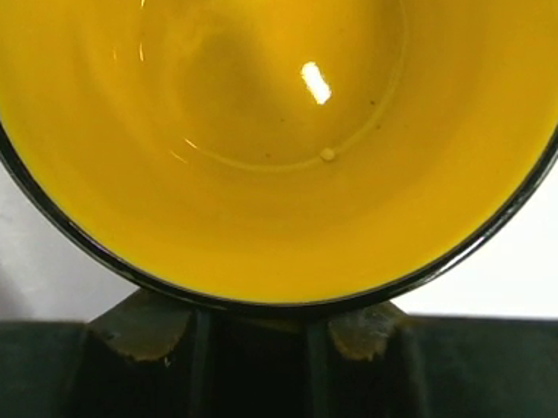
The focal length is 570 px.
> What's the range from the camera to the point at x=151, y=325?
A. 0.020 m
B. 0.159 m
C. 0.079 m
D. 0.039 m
C
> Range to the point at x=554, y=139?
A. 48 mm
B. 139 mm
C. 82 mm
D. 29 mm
C
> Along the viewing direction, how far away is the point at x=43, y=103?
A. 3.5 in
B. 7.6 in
A
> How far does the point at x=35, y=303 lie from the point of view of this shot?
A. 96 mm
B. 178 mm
B
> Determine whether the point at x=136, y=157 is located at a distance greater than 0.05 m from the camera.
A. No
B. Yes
B
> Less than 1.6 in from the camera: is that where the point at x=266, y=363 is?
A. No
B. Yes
A
